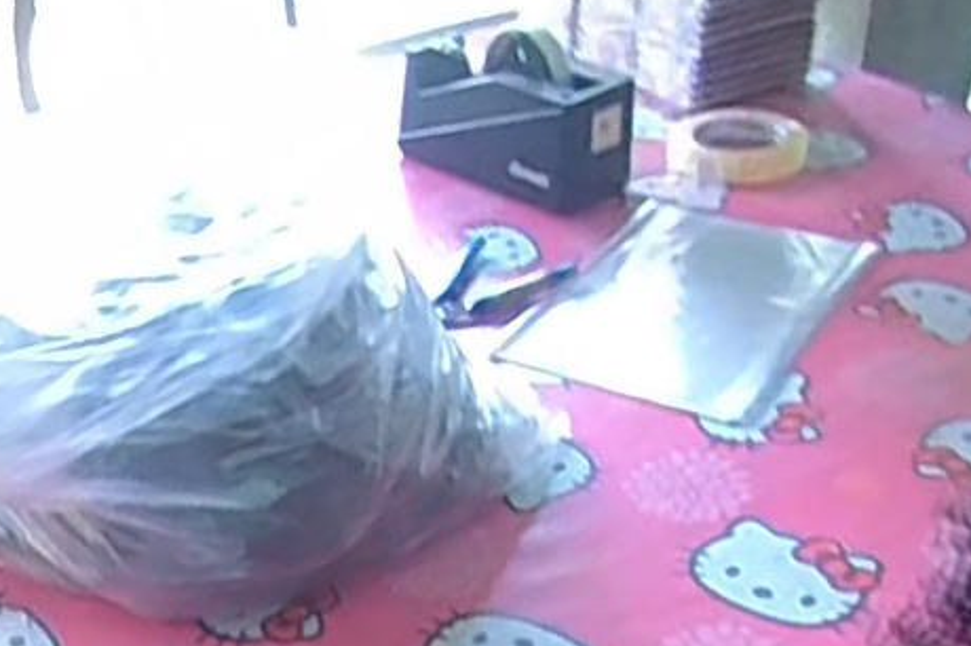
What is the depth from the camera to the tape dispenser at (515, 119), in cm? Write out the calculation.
Edges: (399, 109), (631, 148)
True span across the view: about 19.4 cm
Apparent span = sqrt((631 - 399)^2 + (148 - 109)^2) = 235 px
Focal length: about 1260 px
Distance = focal length * true span / apparent span = 1260 * 19.4 / 235 = 104.0 cm
